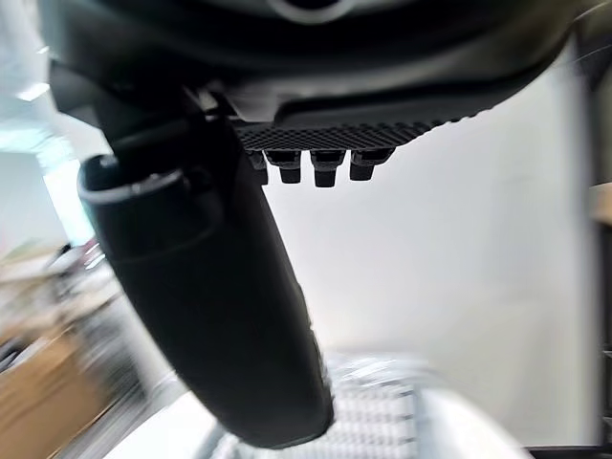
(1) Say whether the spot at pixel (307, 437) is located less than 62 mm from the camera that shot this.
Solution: No.
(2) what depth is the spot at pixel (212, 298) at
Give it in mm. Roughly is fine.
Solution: About 66 mm.
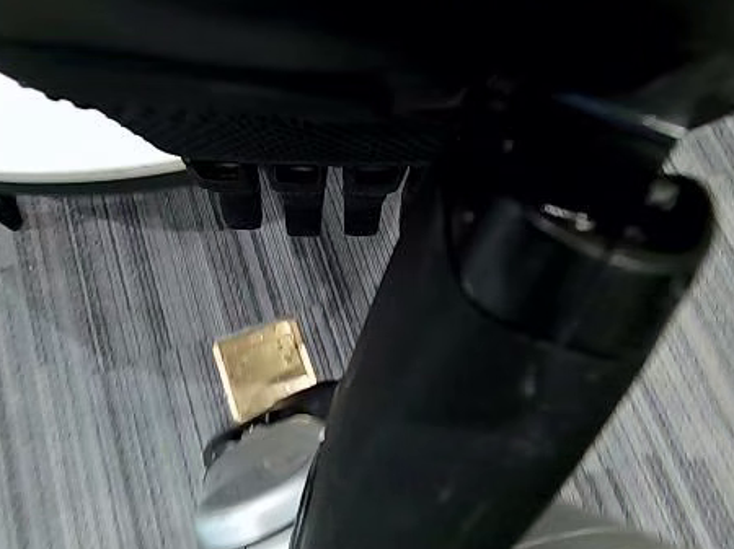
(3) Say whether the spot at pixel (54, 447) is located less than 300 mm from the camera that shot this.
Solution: No.
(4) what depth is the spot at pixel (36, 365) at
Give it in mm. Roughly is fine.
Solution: About 619 mm.
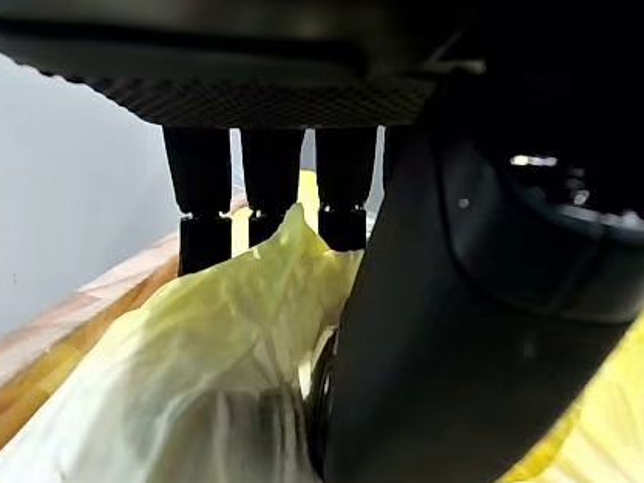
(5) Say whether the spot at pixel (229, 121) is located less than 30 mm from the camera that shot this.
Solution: No.
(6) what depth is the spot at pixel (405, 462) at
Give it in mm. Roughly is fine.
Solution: About 70 mm.
